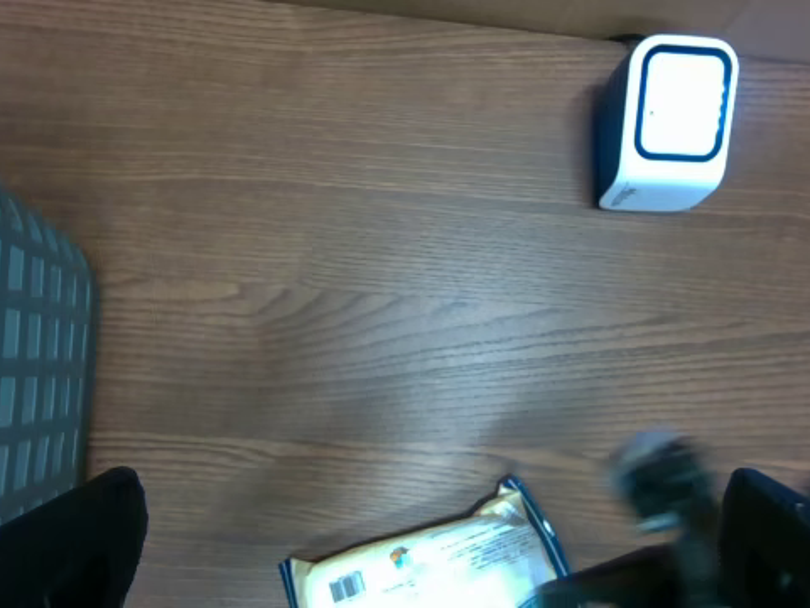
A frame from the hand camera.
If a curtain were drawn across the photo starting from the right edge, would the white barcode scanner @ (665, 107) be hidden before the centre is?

yes

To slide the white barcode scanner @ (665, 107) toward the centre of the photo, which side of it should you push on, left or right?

right

